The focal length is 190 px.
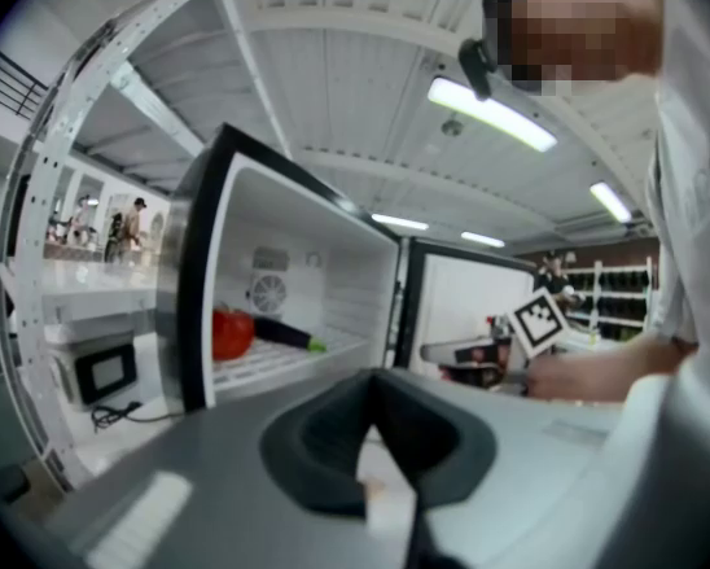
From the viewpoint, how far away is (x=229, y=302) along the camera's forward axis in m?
0.346

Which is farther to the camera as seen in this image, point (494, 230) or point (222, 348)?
point (494, 230)

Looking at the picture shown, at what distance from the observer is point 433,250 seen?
42.6 centimetres

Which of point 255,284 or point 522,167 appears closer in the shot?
point 255,284

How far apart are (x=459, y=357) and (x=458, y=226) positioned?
177.89 inches

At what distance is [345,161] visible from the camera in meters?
2.550

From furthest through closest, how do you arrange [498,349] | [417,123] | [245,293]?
[417,123], [245,293], [498,349]

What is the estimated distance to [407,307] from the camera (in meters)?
0.426

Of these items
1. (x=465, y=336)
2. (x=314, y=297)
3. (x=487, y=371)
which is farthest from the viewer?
(x=314, y=297)

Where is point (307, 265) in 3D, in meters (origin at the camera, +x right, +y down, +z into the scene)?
(-0.123, -0.050, 0.499)

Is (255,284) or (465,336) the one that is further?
(465,336)

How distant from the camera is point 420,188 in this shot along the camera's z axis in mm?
3011

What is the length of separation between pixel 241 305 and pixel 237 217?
17.1 cm

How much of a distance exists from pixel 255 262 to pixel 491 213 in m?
4.276

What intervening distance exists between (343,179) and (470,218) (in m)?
2.824

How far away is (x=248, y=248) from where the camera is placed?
36.3 centimetres

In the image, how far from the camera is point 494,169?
206.9 centimetres

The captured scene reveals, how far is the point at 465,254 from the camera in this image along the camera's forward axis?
430 millimetres

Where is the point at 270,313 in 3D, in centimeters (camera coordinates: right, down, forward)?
(-18.6, 6.3, 41.3)

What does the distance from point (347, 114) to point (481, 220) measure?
3523 mm

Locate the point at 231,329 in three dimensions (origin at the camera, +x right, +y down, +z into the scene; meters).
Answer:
(-0.168, 0.063, 0.242)

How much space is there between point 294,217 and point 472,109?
1675mm

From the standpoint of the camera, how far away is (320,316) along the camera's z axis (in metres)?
0.553
